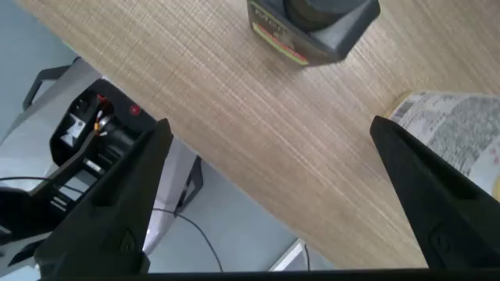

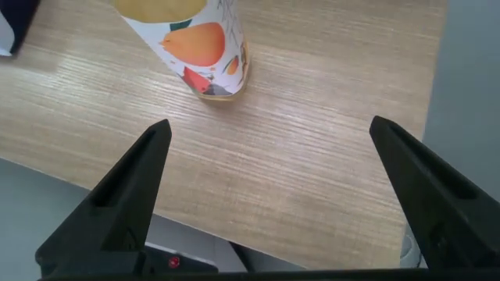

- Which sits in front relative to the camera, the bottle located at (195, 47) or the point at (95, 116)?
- The bottle located at (195, 47)
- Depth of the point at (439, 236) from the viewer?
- 79 millimetres
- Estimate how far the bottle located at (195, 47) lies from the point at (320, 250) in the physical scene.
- 195 millimetres
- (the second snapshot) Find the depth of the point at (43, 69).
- 295 millimetres
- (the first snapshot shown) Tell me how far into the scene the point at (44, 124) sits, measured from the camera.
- 822 millimetres
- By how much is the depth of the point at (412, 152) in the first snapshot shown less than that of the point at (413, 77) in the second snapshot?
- 160 millimetres
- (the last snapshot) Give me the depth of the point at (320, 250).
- 223 millimetres
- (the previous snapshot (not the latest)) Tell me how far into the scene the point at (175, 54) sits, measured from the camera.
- 216 millimetres
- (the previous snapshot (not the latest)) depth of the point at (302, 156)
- 241 millimetres
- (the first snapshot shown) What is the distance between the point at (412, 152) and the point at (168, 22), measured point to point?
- 200 millimetres
